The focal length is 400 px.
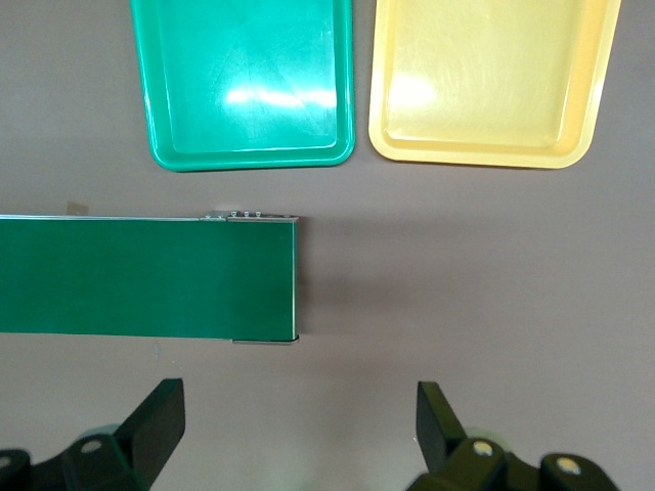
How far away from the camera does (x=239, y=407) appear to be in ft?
1.961

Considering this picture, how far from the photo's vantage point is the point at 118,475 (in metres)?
0.091

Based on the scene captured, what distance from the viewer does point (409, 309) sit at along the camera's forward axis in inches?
21.62

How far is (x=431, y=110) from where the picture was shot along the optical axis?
48.6 cm

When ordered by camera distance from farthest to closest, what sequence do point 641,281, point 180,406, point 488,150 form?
point 641,281, point 488,150, point 180,406

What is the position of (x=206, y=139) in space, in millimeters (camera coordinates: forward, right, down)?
(504, -158, -138)

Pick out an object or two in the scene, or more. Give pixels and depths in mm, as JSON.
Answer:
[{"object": "yellow tray", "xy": [491, 83], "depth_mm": 476}, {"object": "long dark-green conveyor belt", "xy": [144, 277], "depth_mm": 478}, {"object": "green tray", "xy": [247, 83], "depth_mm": 487}]

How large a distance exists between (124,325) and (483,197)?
0.485 metres

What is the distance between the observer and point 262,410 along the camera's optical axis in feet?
1.960

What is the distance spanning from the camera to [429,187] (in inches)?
20.02

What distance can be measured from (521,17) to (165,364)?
657 mm

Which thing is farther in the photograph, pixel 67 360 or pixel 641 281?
pixel 67 360

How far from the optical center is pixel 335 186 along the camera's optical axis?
513 millimetres

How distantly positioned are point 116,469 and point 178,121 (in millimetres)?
479

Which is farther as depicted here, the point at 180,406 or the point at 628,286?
the point at 628,286

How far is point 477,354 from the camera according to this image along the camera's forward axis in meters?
0.562

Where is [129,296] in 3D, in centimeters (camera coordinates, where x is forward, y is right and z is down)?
(48.5, -24.7, 6.0)
